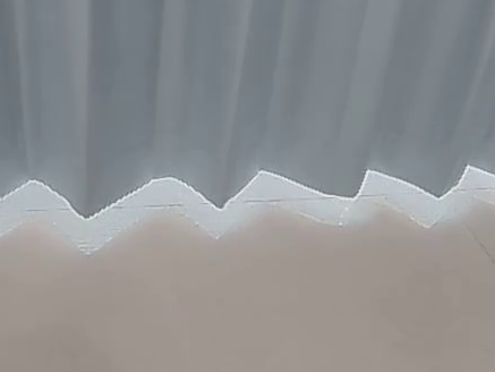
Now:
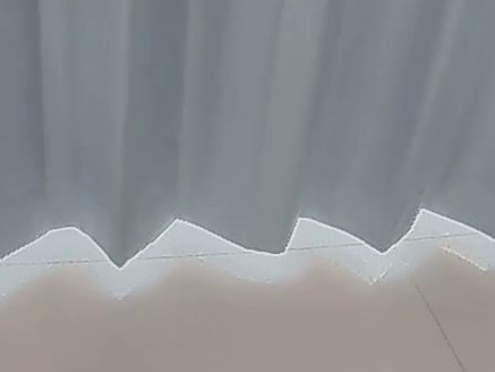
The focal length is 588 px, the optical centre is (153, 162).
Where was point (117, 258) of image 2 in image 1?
[217, 201]
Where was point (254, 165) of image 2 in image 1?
[335, 122]
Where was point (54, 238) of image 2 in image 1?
[152, 190]
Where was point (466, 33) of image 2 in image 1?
out of view
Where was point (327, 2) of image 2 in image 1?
out of view
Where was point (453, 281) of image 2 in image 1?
out of view
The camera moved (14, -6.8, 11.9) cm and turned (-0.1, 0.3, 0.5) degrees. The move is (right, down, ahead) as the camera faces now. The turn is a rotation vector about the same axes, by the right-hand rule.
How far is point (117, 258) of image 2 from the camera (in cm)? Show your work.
In image 1: (217, 201)
Lens distortion: small
With the camera's turn undone = (217, 201) rotated by (0.1, -0.3, -0.5) degrees = (214, 199)
Shift in x = 214 - 117 = 97 px
Pixels from centre = 214 - 153 = 61 px
Depth = (focal length * move right - pixels from centre * move ahead) / shift = (588 * 14 - 61 * 11.9) / 97 = (8232 - 725.9) / 97 = 7506.1 / 97 = 77.4 cm
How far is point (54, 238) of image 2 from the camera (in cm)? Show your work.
In image 1: (152, 190)
Lens distortion: small
With the camera's turn undone = (152, 190) rotated by (0.1, -0.3, -0.5) degrees = (149, 189)
Shift in x = 149 - 54 = 95 px
Pixels from centre = 149 - 153 = -4 px
Depth = (focal length * move right - pixels from centre * move ahead) / shift = (588 * 14 - (-4) * 11.9) / 95 = (8232 - (-47.6)) / 95 = 8279.6 / 95 = 87.2 cm
